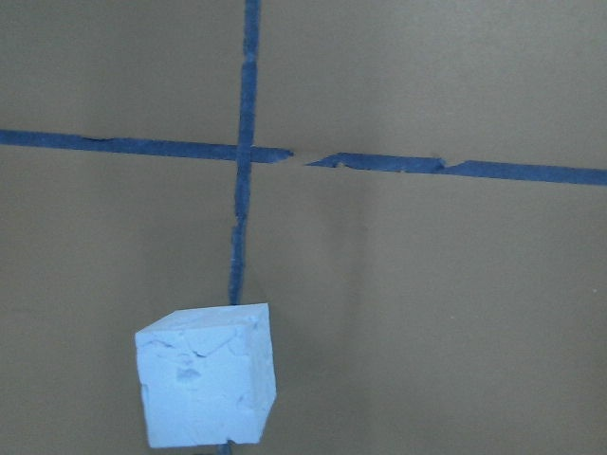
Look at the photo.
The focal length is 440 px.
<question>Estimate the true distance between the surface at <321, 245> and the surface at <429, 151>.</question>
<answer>approx. 8.9 centimeters</answer>
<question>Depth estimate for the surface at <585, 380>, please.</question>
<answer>approx. 26.9 centimeters</answer>
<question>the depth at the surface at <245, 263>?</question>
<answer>approx. 27.9 centimeters</answer>
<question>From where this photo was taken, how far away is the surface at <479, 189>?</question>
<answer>approx. 27.0 centimeters</answer>
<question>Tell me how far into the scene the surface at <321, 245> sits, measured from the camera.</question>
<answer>approx. 27.6 centimeters</answer>
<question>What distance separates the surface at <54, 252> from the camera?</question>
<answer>approx. 28.6 centimeters</answer>
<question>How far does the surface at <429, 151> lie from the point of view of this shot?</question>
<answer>approx. 27.2 centimeters</answer>
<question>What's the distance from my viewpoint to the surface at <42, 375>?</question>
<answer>approx. 28.7 centimeters</answer>
